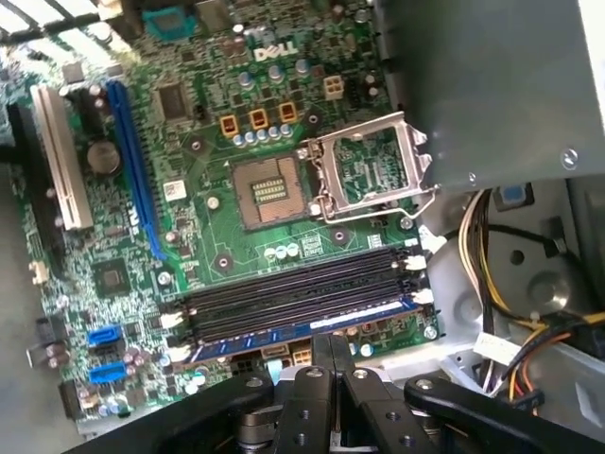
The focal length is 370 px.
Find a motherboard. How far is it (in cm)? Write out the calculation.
Position in the image: (196, 240)
Opposite edges: (23, 226), (420, 173)
Size in pixels = sqrt((420 - 23)^2 + (226 - 173)^2) = 401 px
Actual size ≈ 24.6 cm
Depth = focal length * actual size / size in pixels = 370 * 24.6 / 401 = 22.7 cm
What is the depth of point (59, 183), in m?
0.218
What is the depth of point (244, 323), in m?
0.232
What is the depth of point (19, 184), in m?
0.232
